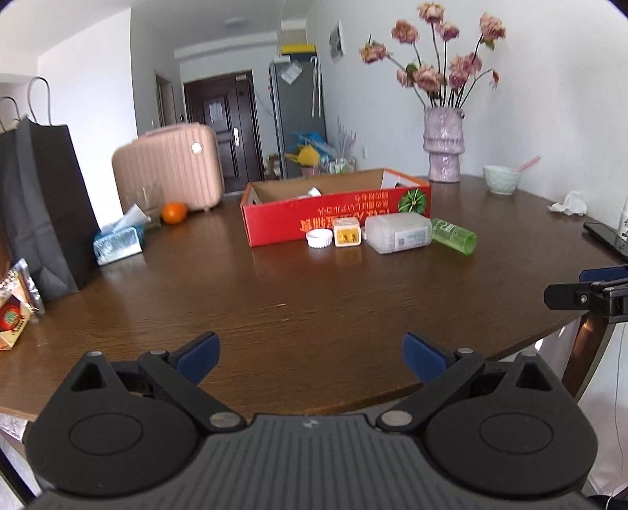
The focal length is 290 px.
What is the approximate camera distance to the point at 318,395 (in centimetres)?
19.8

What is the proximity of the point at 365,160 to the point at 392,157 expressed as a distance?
1.534 ft

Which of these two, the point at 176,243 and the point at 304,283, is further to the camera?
the point at 176,243

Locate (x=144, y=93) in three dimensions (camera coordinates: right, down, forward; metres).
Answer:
(-1.833, -1.842, 2.431)

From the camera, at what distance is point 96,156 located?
2260 mm

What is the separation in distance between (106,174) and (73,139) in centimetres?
61.7

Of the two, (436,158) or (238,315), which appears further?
(436,158)

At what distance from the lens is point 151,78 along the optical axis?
8.522ft

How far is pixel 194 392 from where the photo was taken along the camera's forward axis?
69mm

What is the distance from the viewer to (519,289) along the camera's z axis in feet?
0.916

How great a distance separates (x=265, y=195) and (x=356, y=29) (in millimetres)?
1829

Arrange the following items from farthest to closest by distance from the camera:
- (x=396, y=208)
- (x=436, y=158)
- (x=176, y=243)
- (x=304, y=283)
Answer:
(x=436, y=158) > (x=176, y=243) > (x=396, y=208) > (x=304, y=283)

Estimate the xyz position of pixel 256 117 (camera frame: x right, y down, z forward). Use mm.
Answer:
(-939, -2418, 4434)

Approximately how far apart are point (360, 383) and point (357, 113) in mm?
2261

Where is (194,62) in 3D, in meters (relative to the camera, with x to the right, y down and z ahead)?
(-1.958, -3.328, 3.776)

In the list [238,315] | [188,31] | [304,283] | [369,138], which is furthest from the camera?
[188,31]

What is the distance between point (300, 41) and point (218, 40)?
1483mm

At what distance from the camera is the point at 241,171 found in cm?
477.7

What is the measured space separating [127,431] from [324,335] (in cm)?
22.1

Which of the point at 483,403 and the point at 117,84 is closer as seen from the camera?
the point at 483,403

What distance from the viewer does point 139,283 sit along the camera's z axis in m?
0.397

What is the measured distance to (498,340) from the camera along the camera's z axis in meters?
0.218

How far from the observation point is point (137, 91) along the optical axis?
7.398ft
